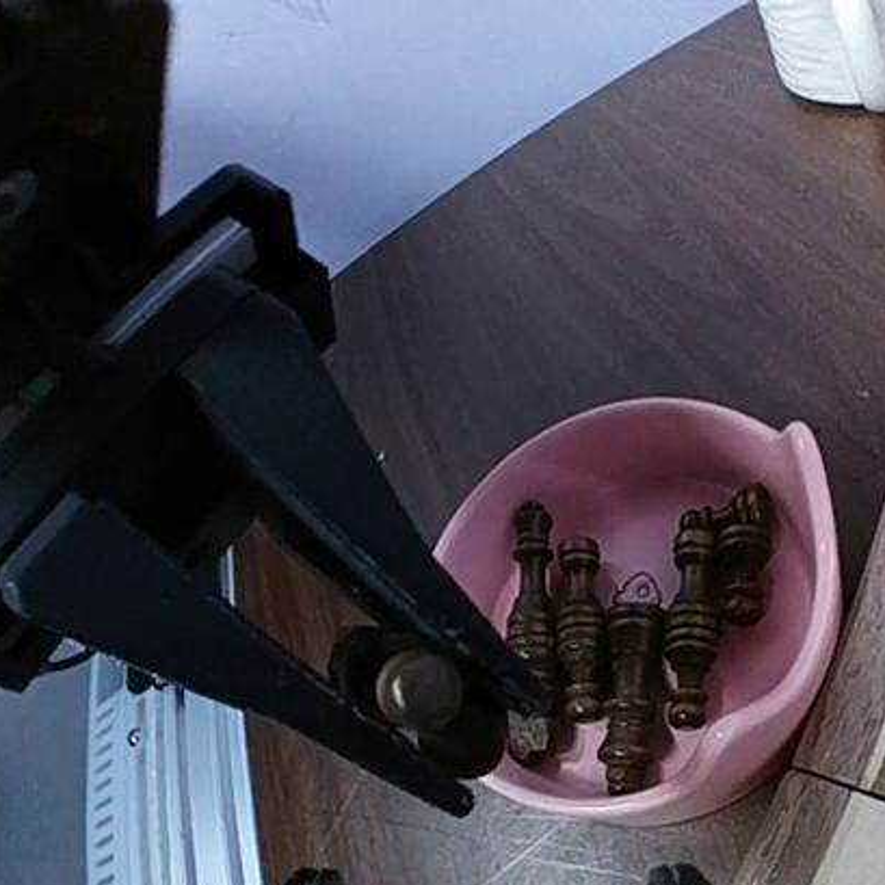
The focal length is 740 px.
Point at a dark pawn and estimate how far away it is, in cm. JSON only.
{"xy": [695, 622], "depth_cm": 19.4}
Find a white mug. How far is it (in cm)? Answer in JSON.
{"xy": [873, 70], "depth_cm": 24.4}
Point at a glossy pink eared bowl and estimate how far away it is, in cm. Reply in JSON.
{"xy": [617, 470], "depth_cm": 24.3}
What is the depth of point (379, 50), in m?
0.424
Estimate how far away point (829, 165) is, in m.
0.287
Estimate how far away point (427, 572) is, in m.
0.110
